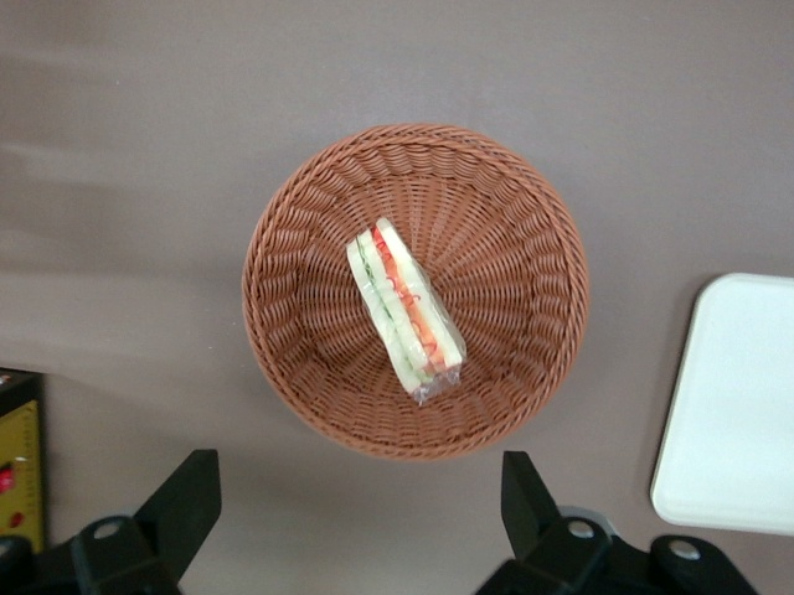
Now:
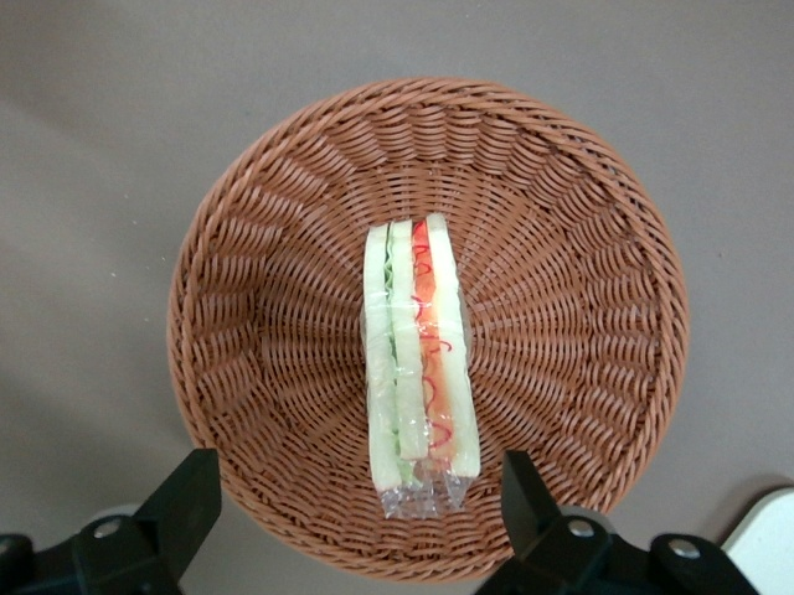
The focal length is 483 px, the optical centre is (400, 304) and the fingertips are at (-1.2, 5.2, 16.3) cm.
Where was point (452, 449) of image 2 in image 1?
[441, 353]
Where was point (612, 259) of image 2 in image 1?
[532, 225]
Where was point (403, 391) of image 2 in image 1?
[401, 333]
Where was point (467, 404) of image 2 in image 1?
[441, 325]
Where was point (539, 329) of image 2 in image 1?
[494, 279]
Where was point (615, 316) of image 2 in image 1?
[543, 261]
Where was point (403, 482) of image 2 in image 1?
[422, 382]
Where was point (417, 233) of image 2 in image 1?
[375, 236]
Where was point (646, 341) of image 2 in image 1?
[563, 278]
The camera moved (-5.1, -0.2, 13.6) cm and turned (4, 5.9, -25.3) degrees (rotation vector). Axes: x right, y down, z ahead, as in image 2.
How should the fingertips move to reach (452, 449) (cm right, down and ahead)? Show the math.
Match in image 1: (441, 353)
Lens distortion: small
Corrected for the turn = (441, 353) rotated by (-4, -5.9, 25.3) degrees = (360, 388)
Shift in x = 360 − 452 = -92 px
Pixels from centre = 360 − 400 = -40 px
Depth = (focal length × move right − pixels from centre × move ahead) / shift = (483 × (-5.1) − (-40) × 13.6) / (-92) = (-2463.3 − (-544)) / (-92) = -1919.3 / (-92) = 20.9 cm
Right of the camera = (x − centre x) × depth / focal length = (452 − 400) × 20.9 / 483 = 2.3 cm
Down from the camera = (y − centre y) × depth / focal length = (449 − 304) × 20.9 / 483 = 6.3 cm
From the fingertips = (right, down, depth) − fingertips = (2.3, 6.3, 20.9) − (-1.2, 5.2, 16.3) = (3.5, 1.1, 4.6) cm
If I closed now, would that point be between the fingertips? no
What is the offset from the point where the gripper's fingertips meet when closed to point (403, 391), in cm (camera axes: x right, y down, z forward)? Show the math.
Match in image 1: (401, 333)
Lens distortion: small
Corrected for the turn = (401, 333) rotated by (-4, -5.9, 25.3) degrees = (332, 353)
Shift in x = 332 − 403 = -71 px
Pixels from centre = 332 − 400 = -68 px
Depth = (focal length × move right − pixels from centre × move ahead) / shift = (483 × (-5.1) − (-68) × 13.6) / (-71) = (-2463.3 − (-924.8)) / (-71) = -1538.5 / (-71) = 21.7 cm
Right of the camera = (x − centre x) × depth / focal length = (403 − 400) × 21.7 / 483 = 0.1 cm
Down from the camera = (y − centre y) × depth / focal length = (391 − 304) × 21.7 / 483 = 3.9 cm
From the fingertips = (right, down, depth) − fingertips = (0.1, 3.9, 21.7) − (-1.2, 5.2, 16.3) = (1.3, -1.3, 5.4) cm
If I closed now, would that point be between the fingertips? no
